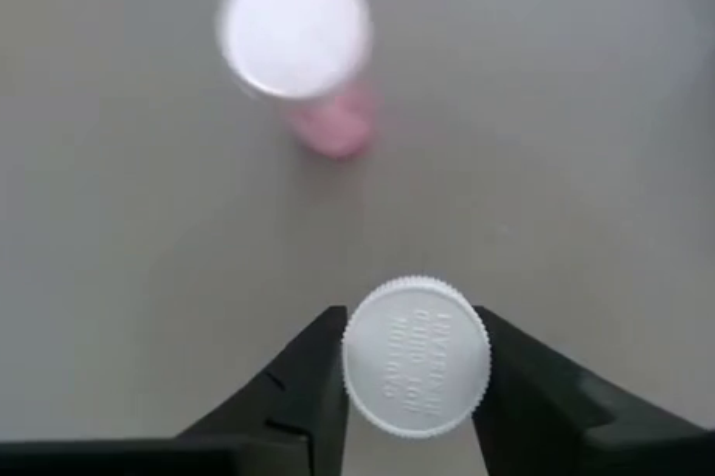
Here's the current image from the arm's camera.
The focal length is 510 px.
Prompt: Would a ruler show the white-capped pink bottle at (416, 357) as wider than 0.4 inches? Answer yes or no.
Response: yes

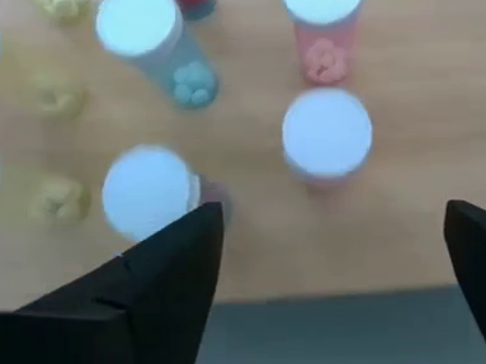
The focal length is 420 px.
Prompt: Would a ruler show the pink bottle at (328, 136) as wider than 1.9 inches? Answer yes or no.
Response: no

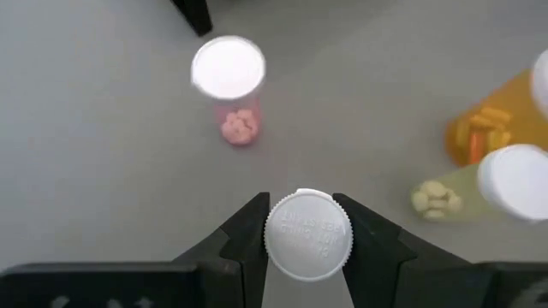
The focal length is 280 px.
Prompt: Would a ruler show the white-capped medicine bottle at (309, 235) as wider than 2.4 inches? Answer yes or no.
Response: no

